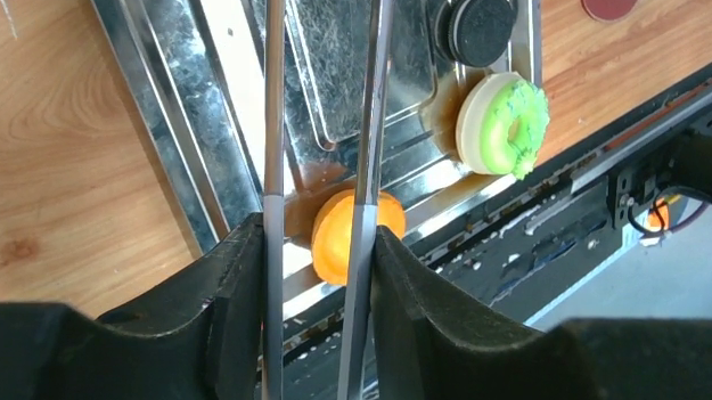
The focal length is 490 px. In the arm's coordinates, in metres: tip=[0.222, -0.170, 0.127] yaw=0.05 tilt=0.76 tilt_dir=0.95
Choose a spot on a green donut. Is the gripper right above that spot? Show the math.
Green donut: at (520, 103)
Where the gripper would land: (205, 144)
Gap right in the picture ≈ 0.191 m
Gap up in the picture ≈ 0.012 m
Picture right, in the arm's axes = (cos(yaw), sin(yaw)) = (cos(0.05), sin(0.05)) = (0.999, 0.050)
Picture up, in the arm's axes = (-sin(yaw), cos(yaw)) = (-0.050, 0.999)
Move = gap right * picture right + gap up * picture up = 0.191 * (0.999, 0.050) + 0.012 * (-0.050, 0.999) = (0.190, 0.022) m
Goal = tip + move = (0.222, -0.170) + (0.190, 0.022) = (0.412, -0.148) m
Length of the move = sqrt(0.190^2 + 0.022^2) = 0.191 m
Lined up (within 0.02 m)? 0.191 >= 0.02, so no
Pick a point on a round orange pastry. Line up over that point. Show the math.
Round orange pastry: at (335, 215)
Where the gripper would land: (205, 144)
Gap right in the picture ≈ 0.064 m
Gap up in the picture ≈ -0.042 m
Picture right, in the arm's axes = (cos(yaw), sin(yaw)) = (cos(0.05), sin(0.05)) = (0.999, 0.050)
Picture up, in the arm's axes = (-sin(yaw), cos(yaw)) = (-0.050, 0.999)
Move = gap right * picture right + gap up * picture up = 0.064 * (0.999, 0.050) + (-0.042) * (-0.050, 0.999) = (0.066, -0.039) m
Goal = tip + move = (0.222, -0.170) + (0.066, -0.039) = (0.288, -0.209) m
Length of the move = sqrt(0.066^2 + (-0.039)^2) = 0.077 m
Already lined up (within 0.02 m)? 0.077 >= 0.02, so no
